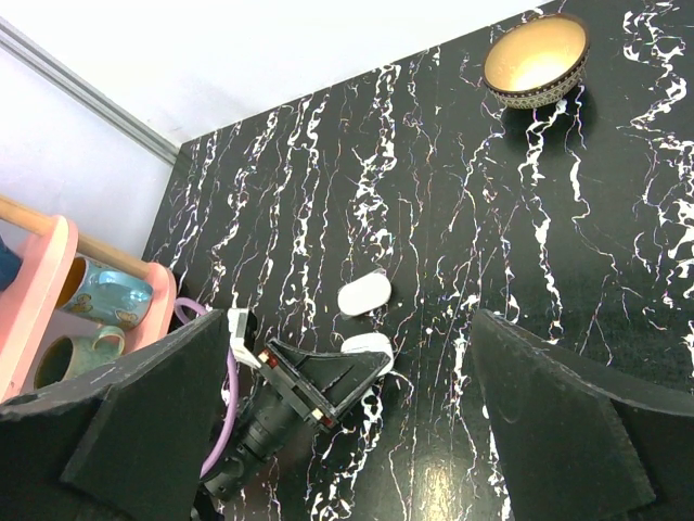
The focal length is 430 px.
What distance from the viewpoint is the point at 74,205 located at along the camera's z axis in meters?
0.771

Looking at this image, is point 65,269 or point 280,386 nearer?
point 280,386

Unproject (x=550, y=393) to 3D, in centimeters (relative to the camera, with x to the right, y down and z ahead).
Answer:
(4.2, 2.7, 8.8)

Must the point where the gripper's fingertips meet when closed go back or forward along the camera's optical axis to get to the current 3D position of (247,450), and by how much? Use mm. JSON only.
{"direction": "forward", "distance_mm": 245}

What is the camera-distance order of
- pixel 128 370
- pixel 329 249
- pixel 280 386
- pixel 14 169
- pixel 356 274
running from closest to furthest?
pixel 128 370 < pixel 280 386 < pixel 356 274 < pixel 329 249 < pixel 14 169

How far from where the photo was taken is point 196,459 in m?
0.119

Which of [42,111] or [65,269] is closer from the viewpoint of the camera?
[65,269]

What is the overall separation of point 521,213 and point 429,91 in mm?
253

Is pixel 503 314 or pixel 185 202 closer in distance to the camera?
pixel 503 314

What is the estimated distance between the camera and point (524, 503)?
10.4cm

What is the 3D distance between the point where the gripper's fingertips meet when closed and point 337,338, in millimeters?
369

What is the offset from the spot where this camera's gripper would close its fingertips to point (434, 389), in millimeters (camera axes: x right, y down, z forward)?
(85, 105, 277)

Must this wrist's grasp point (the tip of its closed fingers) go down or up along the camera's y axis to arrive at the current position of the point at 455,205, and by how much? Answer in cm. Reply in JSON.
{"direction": "up", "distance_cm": 9.0}

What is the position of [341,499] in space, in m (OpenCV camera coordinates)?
(-0.010, 0.238, 0.428)

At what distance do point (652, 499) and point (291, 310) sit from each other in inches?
20.51

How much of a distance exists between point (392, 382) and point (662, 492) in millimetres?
403

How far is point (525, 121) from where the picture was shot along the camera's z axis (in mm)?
502

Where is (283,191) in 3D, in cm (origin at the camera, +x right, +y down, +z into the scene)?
(-10.8, -11.8, 68.1)

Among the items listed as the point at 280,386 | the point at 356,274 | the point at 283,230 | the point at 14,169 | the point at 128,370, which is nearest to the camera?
the point at 128,370

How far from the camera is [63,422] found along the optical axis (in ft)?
0.215

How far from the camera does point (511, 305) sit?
0.421 meters

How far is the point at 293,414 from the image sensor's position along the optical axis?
1.332 feet

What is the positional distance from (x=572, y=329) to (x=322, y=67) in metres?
0.563

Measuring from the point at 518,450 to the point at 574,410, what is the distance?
33 mm

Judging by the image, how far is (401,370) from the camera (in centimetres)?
45.2

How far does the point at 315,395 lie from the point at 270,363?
5.3cm

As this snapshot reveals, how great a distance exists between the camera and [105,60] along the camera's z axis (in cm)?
73.8
